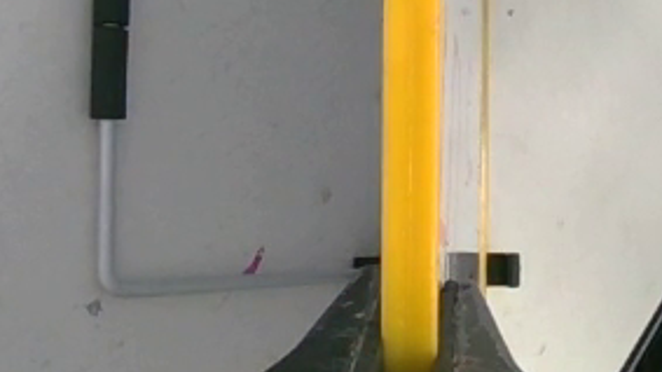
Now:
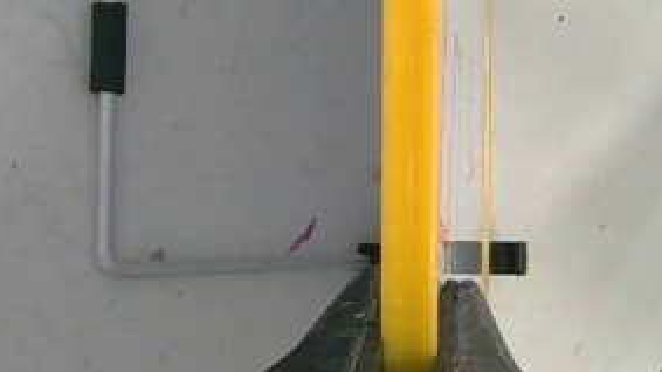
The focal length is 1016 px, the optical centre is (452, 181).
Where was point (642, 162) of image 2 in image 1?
[599, 152]
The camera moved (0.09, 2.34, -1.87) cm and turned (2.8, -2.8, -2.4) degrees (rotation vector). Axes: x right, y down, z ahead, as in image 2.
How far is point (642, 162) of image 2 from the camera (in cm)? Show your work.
In image 1: (599, 152)
Lens distortion: small
Without the rotation = (599, 152) rotated by (-2.8, 2.8, 2.4) degrees = (650, 209)
Parallax in y = 209 − 162 = 47 px
Pixels from centre = 209 − 181 = 28 px
Depth = (focal length × move down − pixels from centre × move ahead) / parallax = (1016 × 2.34 − 28 × (-1.87)) / 47 = (2377.44 − (-52.36)) / 47 = 2429.8 / 47 = 51.7 cm
